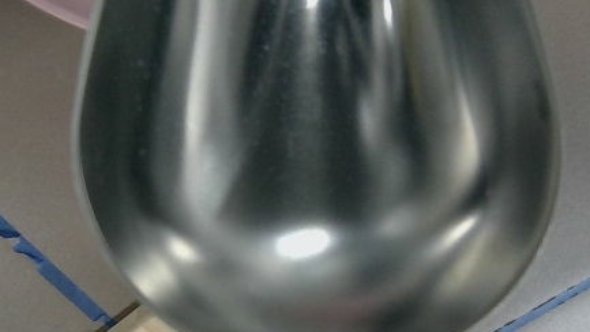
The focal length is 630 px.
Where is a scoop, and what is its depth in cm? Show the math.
Pixel: (318, 165)
Opposite edges: (113, 260), (529, 260)
Apparent size = 529 − 113 = 416 px
Physical size ≈ 8.9 cm
Distance from the camera = focal length × physical size ÷ apparent size = 630 × 8.9 ÷ 416 = 13.5 cm
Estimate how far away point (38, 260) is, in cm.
35.8
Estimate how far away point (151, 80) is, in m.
0.133
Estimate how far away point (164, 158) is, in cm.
13.0
